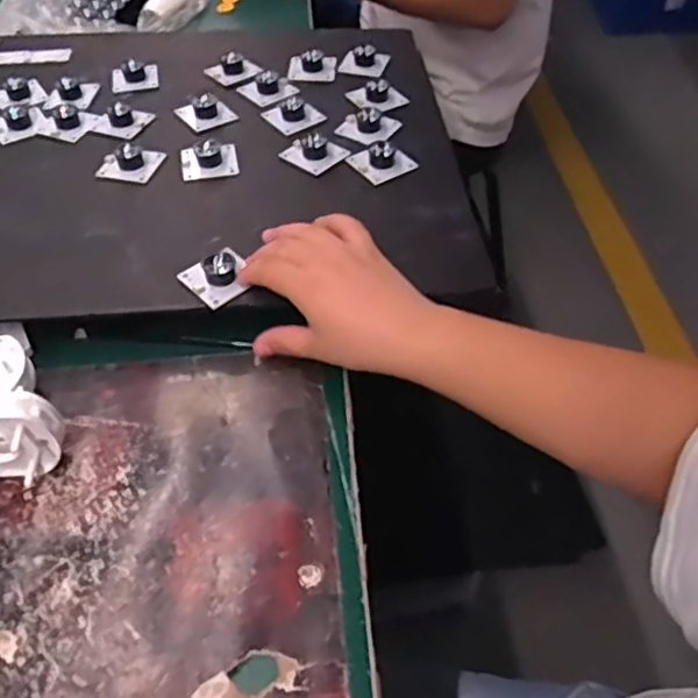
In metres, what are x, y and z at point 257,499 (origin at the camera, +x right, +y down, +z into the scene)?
(-0.053, 0.088, 0.410)

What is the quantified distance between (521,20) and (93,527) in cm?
92.6

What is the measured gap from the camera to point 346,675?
0.344m

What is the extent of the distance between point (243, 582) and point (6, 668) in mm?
122

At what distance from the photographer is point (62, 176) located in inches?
22.07

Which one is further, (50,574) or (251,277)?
(251,277)

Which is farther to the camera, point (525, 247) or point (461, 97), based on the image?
point (525, 247)

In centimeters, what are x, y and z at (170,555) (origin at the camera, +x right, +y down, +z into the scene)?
(-9.9, 11.4, 38.7)

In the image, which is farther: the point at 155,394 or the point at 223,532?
the point at 155,394

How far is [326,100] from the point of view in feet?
2.087

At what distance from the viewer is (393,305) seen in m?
0.429

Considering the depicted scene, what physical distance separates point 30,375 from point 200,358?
0.352 ft

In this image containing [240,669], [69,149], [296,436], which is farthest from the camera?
[69,149]

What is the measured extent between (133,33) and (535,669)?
957 mm

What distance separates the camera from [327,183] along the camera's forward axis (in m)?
0.562

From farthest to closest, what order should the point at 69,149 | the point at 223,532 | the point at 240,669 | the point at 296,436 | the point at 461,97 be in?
the point at 461,97
the point at 69,149
the point at 296,436
the point at 223,532
the point at 240,669

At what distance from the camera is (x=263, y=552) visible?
387 millimetres

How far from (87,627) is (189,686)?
6.3 cm

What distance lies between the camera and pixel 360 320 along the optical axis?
0.429m

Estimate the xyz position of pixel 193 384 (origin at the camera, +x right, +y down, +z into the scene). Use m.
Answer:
(-0.103, 0.024, 0.466)

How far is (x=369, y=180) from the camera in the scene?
0.559m

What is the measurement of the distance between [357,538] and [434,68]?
82.3cm

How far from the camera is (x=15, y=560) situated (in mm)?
386
